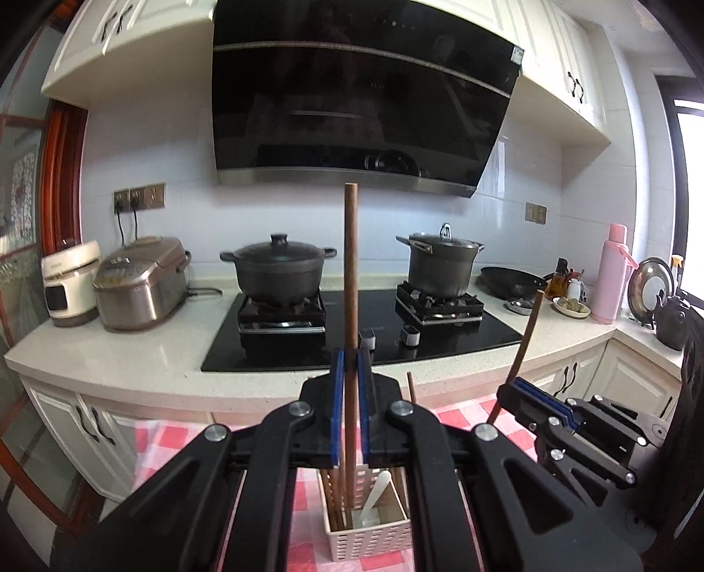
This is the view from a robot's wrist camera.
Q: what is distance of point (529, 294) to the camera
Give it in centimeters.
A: About 90 centimeters.
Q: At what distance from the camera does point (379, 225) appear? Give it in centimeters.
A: About 99 centimeters.
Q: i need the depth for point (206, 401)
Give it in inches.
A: About 16 inches.
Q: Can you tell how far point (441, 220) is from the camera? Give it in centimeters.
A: About 103 centimeters.
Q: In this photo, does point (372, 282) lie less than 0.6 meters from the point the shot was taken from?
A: No.
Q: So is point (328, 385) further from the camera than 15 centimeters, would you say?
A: No.
